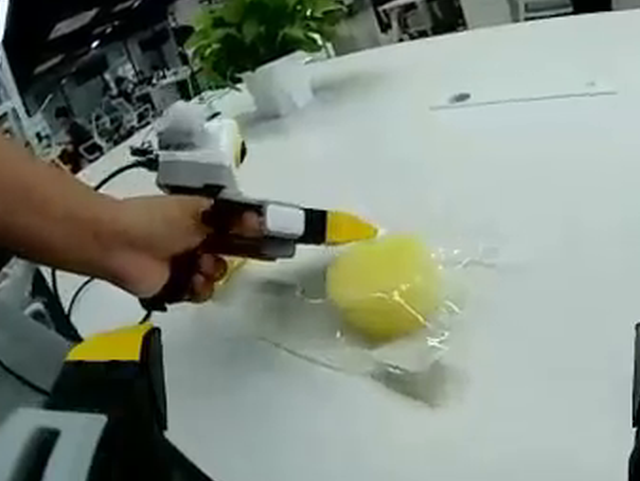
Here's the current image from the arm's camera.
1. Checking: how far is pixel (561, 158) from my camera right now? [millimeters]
350
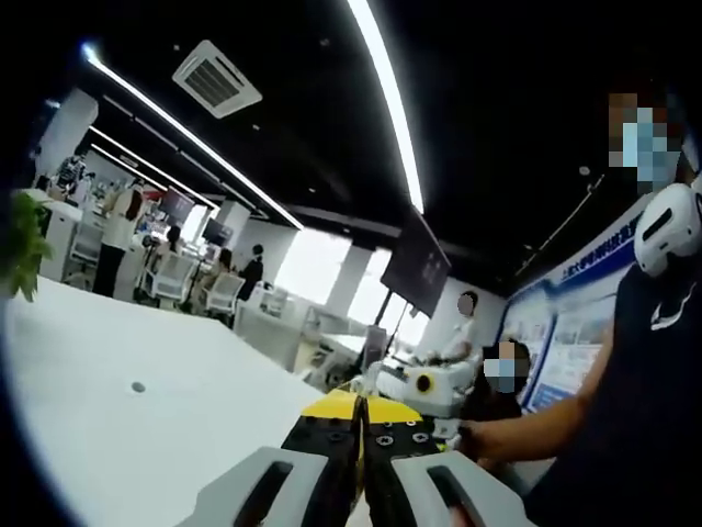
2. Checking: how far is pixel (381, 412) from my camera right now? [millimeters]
85
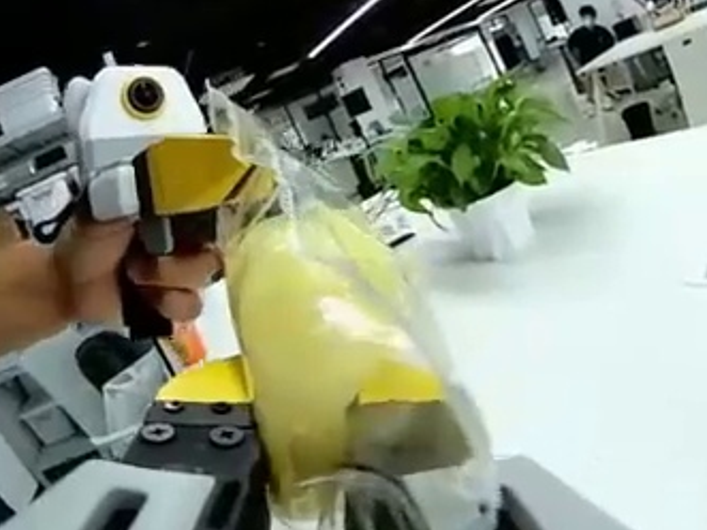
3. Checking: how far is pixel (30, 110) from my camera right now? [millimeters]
1817
